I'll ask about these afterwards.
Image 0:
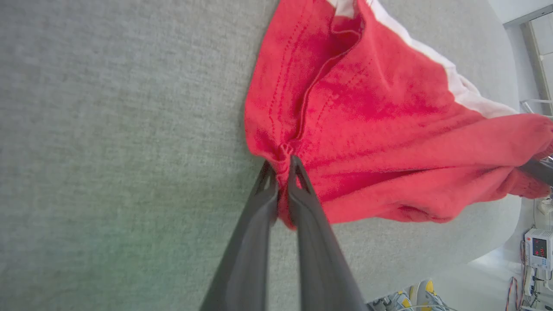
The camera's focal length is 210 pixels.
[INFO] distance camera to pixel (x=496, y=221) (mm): 289
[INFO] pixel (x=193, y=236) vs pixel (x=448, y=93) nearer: pixel (x=193, y=236)
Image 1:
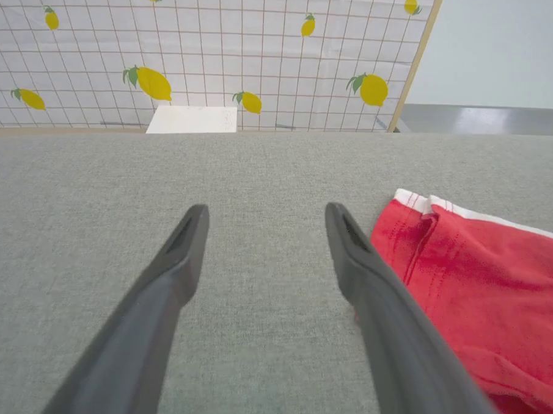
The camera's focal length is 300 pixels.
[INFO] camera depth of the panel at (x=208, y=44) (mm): 675
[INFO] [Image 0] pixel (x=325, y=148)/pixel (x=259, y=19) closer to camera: pixel (x=259, y=19)
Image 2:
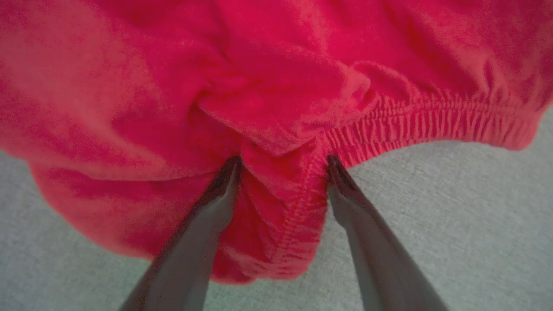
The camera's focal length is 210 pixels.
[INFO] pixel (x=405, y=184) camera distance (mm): 88
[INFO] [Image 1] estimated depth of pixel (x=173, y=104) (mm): 772
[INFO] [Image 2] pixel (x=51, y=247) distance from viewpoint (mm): 84
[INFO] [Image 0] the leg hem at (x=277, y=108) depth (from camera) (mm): 114
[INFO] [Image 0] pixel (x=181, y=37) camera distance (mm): 90
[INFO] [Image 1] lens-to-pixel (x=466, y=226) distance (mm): 207
